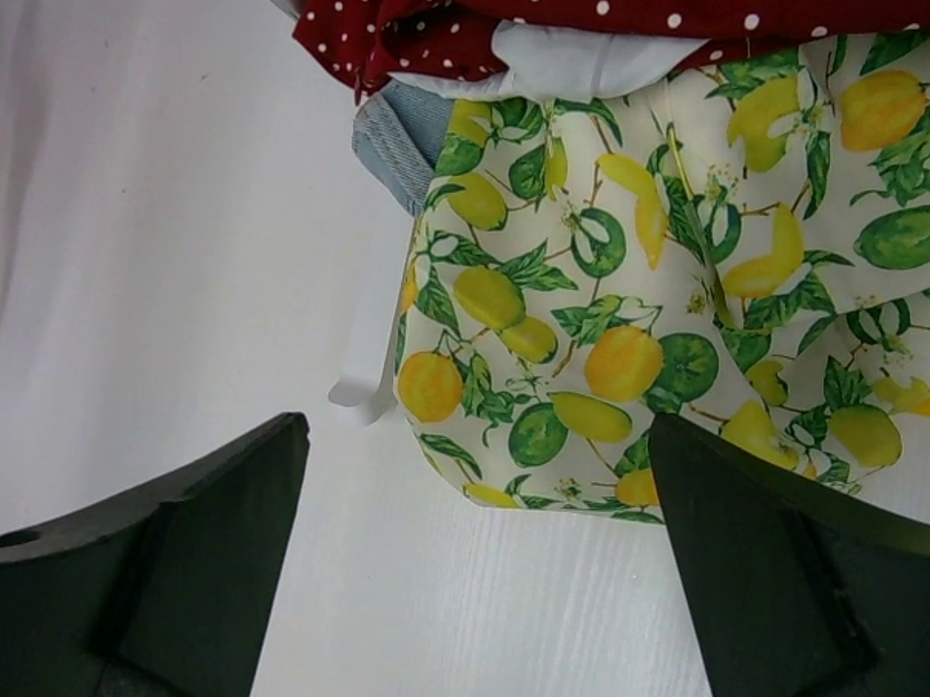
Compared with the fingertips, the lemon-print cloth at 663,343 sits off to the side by 5.0cm to the right.
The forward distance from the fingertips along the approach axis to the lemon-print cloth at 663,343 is 2.4cm.
